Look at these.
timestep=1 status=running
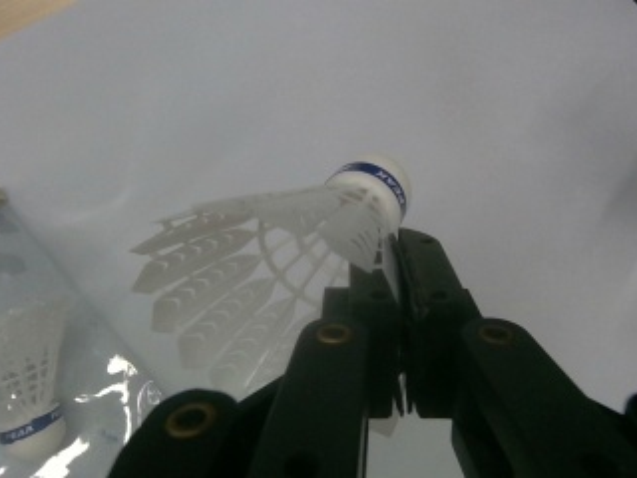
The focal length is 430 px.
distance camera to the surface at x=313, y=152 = 12.5 in
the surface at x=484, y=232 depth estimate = 12.7 in
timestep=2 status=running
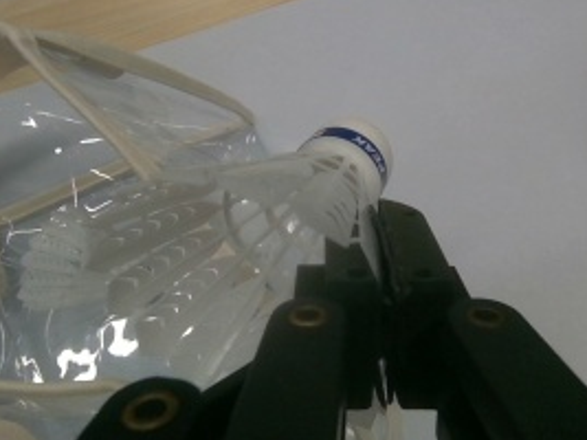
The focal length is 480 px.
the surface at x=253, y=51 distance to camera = 16.0 in
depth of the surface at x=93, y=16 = 16.2 in
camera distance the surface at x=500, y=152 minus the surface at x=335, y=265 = 12.5 in
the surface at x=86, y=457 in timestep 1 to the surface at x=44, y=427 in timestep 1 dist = 1.2 in
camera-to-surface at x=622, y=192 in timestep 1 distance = 13.8 in
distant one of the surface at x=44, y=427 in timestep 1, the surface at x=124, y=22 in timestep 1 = the surface at x=124, y=22 in timestep 1
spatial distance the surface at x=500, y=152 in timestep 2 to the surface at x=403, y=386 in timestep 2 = 14.8 in
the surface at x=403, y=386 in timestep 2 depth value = 3.2 in
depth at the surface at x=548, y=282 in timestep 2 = 15.0 in
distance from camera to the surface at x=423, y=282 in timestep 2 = 3.1 in
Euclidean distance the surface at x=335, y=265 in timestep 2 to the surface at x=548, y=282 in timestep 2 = 14.0 in
